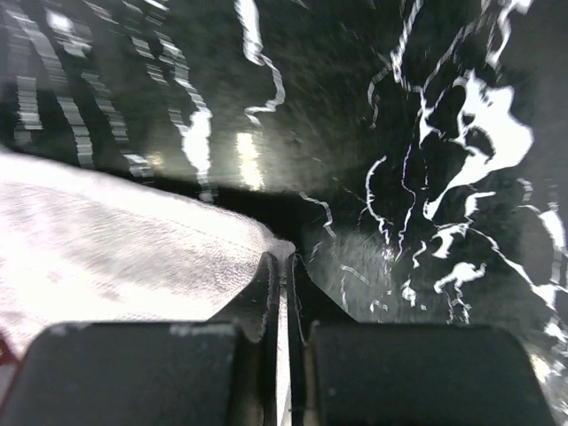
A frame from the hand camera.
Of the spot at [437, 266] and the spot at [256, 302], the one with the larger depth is the spot at [437, 266].
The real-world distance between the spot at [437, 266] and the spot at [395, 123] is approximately 6.8 cm.
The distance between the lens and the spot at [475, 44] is 12.3 cm.
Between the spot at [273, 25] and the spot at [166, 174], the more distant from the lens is the spot at [166, 174].
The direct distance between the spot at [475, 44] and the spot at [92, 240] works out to 20.9 cm.
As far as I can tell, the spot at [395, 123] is 14.0 cm from the camera.
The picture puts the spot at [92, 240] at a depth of 20.0 cm.
